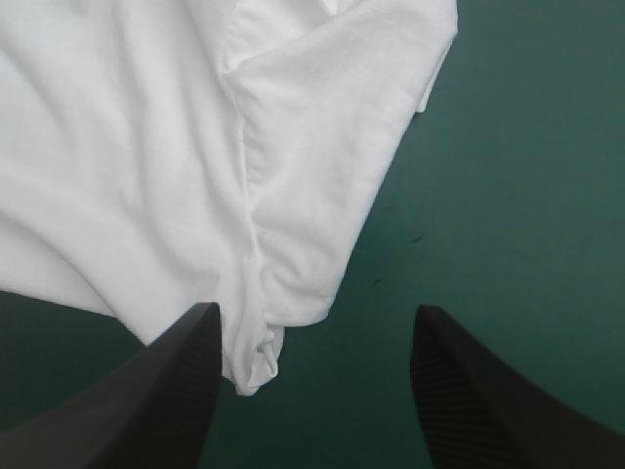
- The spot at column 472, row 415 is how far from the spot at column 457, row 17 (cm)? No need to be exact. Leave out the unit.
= 22
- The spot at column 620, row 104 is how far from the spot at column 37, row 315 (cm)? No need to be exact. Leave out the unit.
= 33
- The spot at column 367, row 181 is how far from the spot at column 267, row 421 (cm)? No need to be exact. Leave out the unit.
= 14
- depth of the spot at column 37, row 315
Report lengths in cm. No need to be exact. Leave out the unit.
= 27
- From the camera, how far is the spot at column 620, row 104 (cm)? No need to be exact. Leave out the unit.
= 25
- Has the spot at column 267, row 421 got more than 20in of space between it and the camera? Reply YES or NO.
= NO
